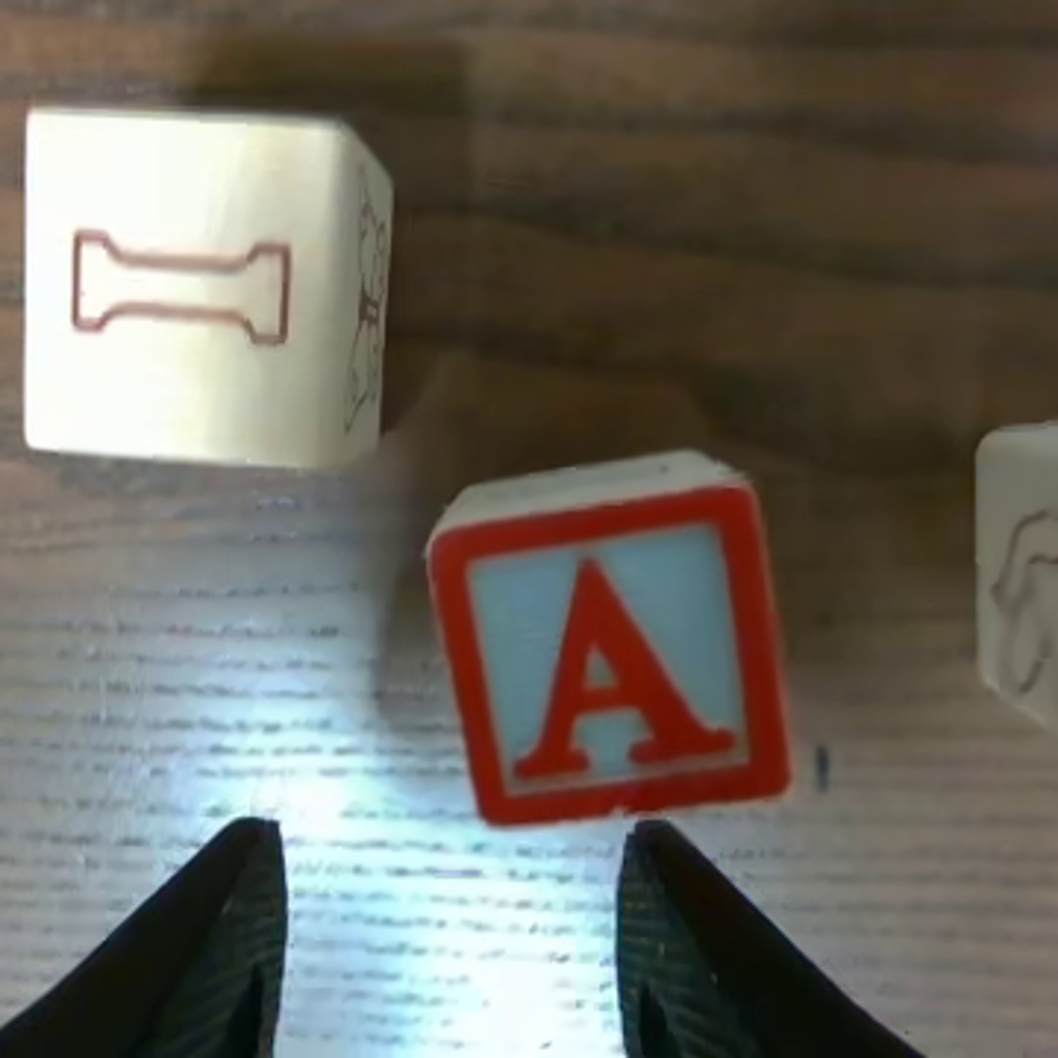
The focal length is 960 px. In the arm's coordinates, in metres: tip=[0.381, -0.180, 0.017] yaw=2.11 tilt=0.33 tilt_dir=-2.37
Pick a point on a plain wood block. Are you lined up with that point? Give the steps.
Plain wood block: at (204, 216)
Spot straight below the gripper: (451, 767)
Gap right in the image ≈ -0.020 m
Gap up in the image ≈ 0.061 m
Image right, in the arm's axes = (cos(yaw), sin(yaw)) = (cos(2.11), sin(2.11)) = (-0.513, 0.858)
Image up, in the arm's axes = (-sin(yaw), cos(yaw)) = (-0.858, -0.513)
Move = gap right × image right + gap up × image up = -0.020 × (-0.513, 0.858) + 0.061 × (-0.858, -0.513) = (-0.042, -0.048) m
Target = tip + move = (0.381, -0.180) + (-0.042, -0.048) = (0.339, -0.228) m
Length of the move = √((-0.042)² + (-0.048)²) = 0.064 m
Lined up (within 0.02 m)? 0.064 ≥ 0.02, so no
